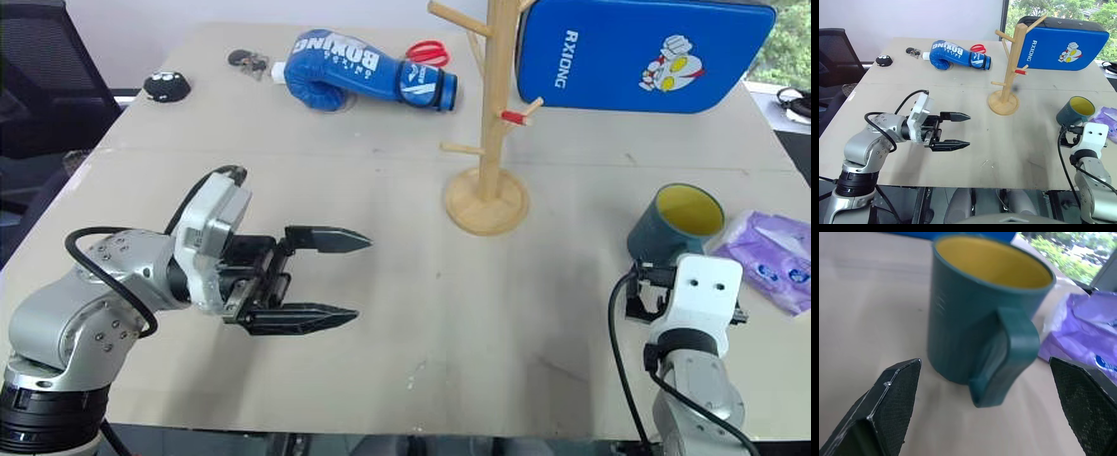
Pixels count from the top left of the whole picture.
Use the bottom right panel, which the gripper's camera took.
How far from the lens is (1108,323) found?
193 mm

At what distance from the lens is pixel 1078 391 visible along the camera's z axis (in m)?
0.075

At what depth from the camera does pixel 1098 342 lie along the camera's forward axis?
0.178 m

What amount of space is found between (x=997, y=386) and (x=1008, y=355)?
0.028 meters

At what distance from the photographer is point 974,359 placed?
0.394ft

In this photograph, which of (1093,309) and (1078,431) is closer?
(1078,431)

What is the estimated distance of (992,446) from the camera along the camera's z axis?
0.116 m

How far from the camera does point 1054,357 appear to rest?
9.4 cm

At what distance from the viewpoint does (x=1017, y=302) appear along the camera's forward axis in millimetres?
95

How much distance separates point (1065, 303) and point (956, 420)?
16.6 centimetres

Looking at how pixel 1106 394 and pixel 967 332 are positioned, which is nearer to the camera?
pixel 1106 394

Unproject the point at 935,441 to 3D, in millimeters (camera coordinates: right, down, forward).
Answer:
(-18, 60, 112)

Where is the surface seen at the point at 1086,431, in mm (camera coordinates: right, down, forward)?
(47, 34, 71)

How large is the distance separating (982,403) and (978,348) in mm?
38

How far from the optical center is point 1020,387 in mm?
152

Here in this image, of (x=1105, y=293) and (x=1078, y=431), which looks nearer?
(x=1078, y=431)

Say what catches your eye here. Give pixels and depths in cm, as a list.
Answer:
- mug (977, 320): 10.2 cm

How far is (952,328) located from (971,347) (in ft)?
0.055
